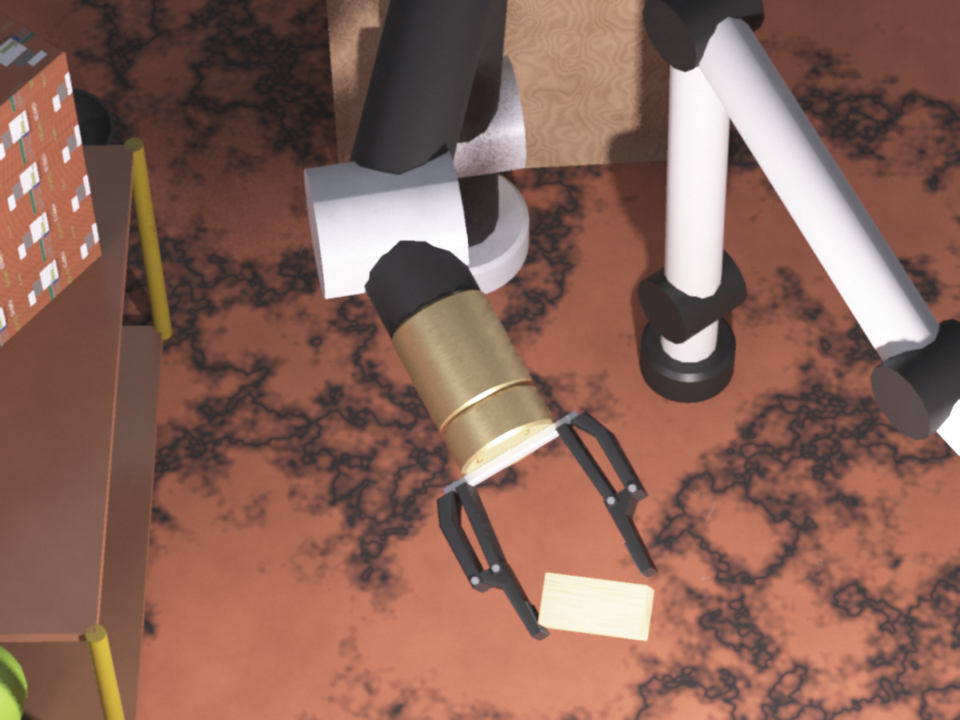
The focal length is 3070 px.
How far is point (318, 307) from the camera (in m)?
2.320
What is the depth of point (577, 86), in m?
2.323
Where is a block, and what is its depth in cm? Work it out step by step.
Pixel: (596, 606)
Endpoints: (542, 599), (650, 613)
Apparent span = sqrt((650 - 542)^2 + (613 - 599)^2) = 109 px
Physical span ≈ 6.6 cm
Depth = focal length * physical span / apparent span = 3070 * 6.6 / 109 = 185.9 cm
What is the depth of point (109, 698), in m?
1.952
